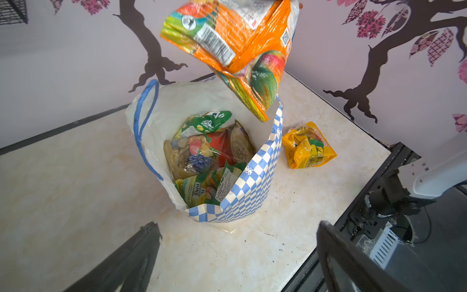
[request] I need to know whether the yellow snack packet located at (307, 146) is less than 8 inches from the hand's fingertips. Yes or no?
[reply] no
[request] Estimate the distance between the camera and the orange snack packet located at (235, 50). Report lengths in inches.
[reply] ~5.9 inches
[request] Is the gripper lined up with the orange snack packet located at (235, 50) to within 1 inch? Yes or no?
[reply] no
